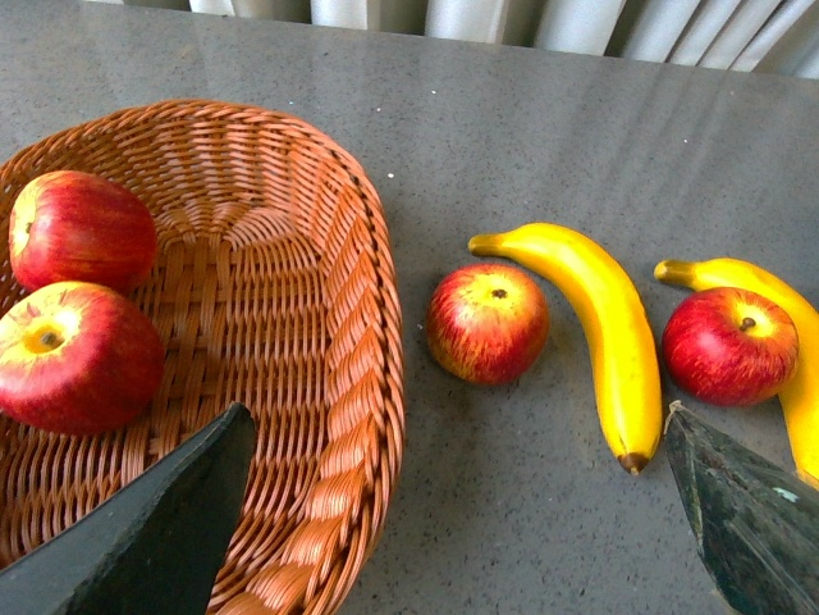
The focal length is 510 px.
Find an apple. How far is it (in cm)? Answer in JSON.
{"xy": [81, 351], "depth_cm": 21.8}
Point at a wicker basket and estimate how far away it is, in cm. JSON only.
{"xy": [269, 297], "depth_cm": 31.5}
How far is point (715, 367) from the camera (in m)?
0.28
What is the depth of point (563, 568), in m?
0.26
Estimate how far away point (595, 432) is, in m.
0.31
